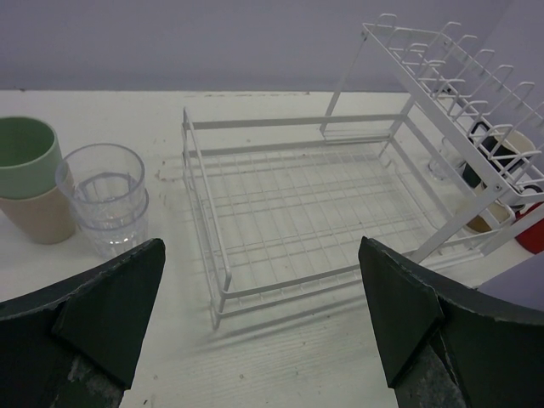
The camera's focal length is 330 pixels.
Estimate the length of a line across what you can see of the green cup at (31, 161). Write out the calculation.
Real span ≈ 8.4 cm
Endpoints: (31, 118), (31, 197)
Apparent span = 197 - 118 = 79 px
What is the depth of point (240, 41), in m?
0.670
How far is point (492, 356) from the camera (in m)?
0.061
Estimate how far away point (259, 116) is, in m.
0.679
